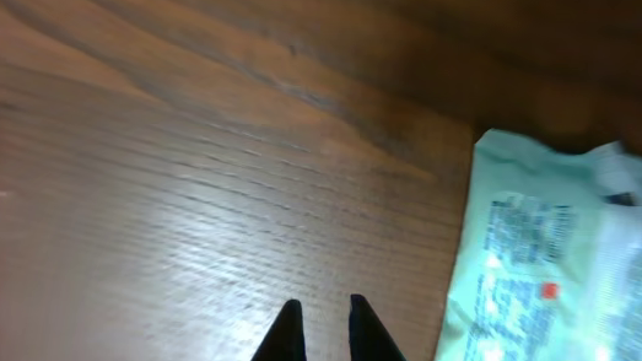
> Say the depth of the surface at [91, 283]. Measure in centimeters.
16.4 centimeters.
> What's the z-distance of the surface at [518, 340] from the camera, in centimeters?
15.3 centimeters.
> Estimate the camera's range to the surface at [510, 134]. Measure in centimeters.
14.3 centimeters.
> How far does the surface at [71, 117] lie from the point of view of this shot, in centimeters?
15.0 centimeters.
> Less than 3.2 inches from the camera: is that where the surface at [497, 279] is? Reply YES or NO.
NO.
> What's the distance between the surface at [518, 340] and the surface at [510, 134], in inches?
3.1 inches.
